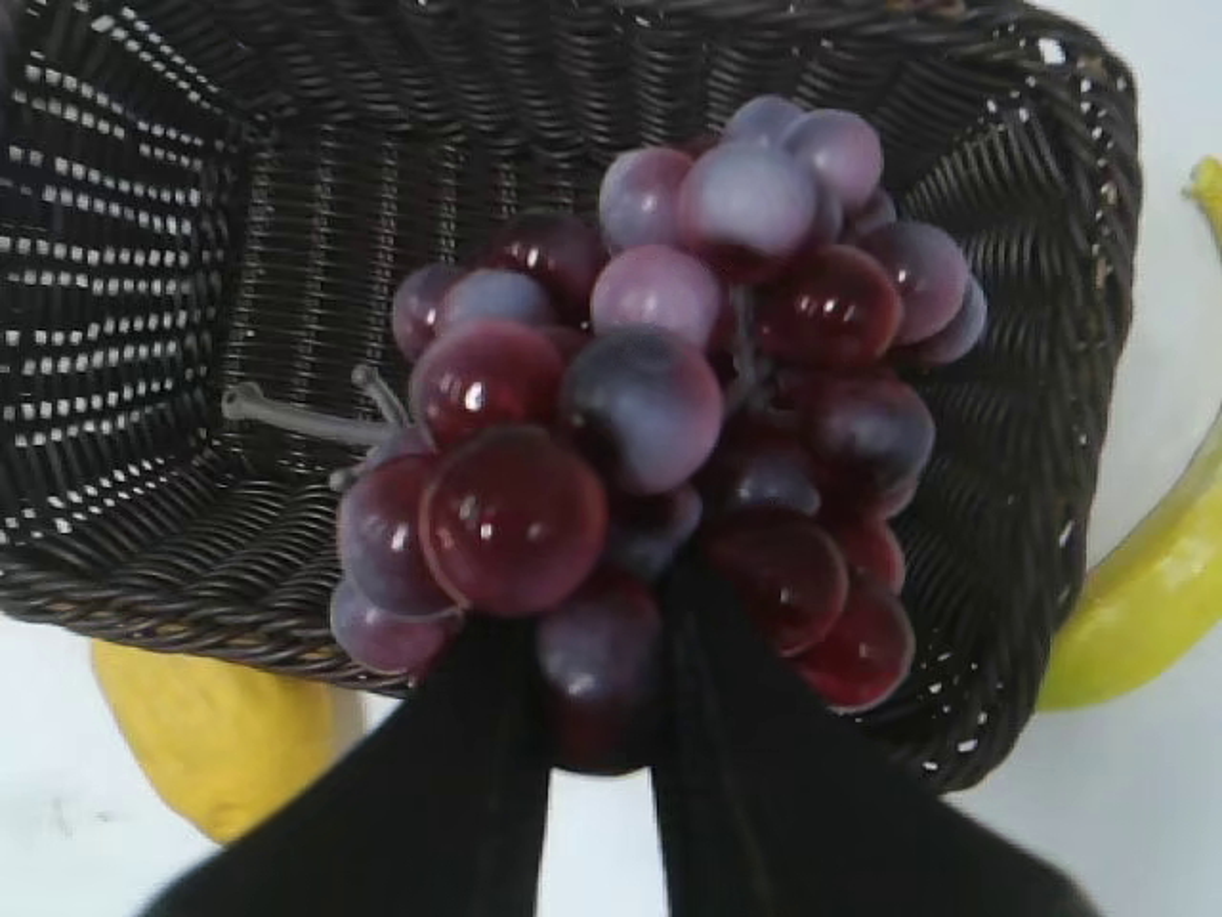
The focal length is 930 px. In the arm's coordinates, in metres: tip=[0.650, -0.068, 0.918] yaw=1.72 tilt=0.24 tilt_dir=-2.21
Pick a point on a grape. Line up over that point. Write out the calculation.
Grape: pixel (648, 402)
Spot straight below the gripper: (606, 620)
Error right in the image ≈ 0.007 m
Error up in the image ≈ 0.032 m
Image right, in the arm's axes = (cos(yaw), sin(yaw)) = (cos(1.72), sin(1.72)) = (-0.149, 0.989)
Image up, in the arm's axes = (-sin(yaw), cos(yaw)) = (-0.989, -0.149)
Move = error right × image right + error up × image up = 0.007 × (-0.149, 0.989) + 0.032 × (-0.989, -0.149) = (-0.033, 0.002) m
Goal = tip + move = (0.650, -0.068) + (-0.033, 0.002) = (0.617, -0.066) m
Length of the move = √((-0.033)² + 0.002²) = 0.033 m
Lined up to begin with (within 0.02 m)? 0.033 ≥ 0.02, so no
